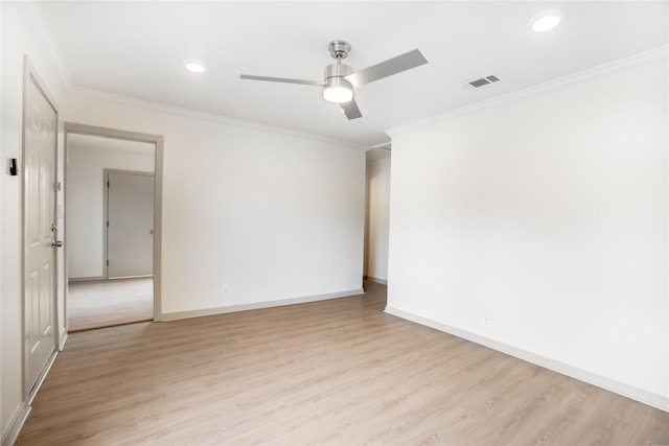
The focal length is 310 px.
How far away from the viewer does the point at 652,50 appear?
2.21m

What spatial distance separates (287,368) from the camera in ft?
8.63

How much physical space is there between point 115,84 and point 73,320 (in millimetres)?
2769

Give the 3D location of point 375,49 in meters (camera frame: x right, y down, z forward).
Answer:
(0.30, -1.28, 2.27)

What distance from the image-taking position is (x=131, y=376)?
243cm

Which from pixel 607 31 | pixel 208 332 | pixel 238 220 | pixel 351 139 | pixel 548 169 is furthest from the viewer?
pixel 351 139

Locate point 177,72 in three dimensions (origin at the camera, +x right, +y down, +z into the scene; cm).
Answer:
(-140, -134, 273)

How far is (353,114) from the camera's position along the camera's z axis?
8.66 ft

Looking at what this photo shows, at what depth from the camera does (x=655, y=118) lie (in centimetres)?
223

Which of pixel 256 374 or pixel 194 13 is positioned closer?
pixel 194 13

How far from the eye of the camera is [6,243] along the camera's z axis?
1.62 meters

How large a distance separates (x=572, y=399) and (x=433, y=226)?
6.70 ft

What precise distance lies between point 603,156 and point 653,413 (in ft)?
6.18

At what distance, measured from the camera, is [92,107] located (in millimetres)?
3273

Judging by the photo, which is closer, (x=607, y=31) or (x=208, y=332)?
(x=607, y=31)

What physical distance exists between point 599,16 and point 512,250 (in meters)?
1.91

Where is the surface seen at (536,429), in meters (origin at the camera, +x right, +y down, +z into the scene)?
(1.26, 1.29, 1.91)

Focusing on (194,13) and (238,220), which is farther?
(238,220)

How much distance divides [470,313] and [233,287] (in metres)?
2.96

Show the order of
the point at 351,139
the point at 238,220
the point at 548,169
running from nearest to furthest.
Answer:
the point at 548,169
the point at 238,220
the point at 351,139

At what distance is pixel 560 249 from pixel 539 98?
1.39 m

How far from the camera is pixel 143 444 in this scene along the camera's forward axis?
1707mm

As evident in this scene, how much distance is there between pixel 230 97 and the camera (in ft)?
10.8
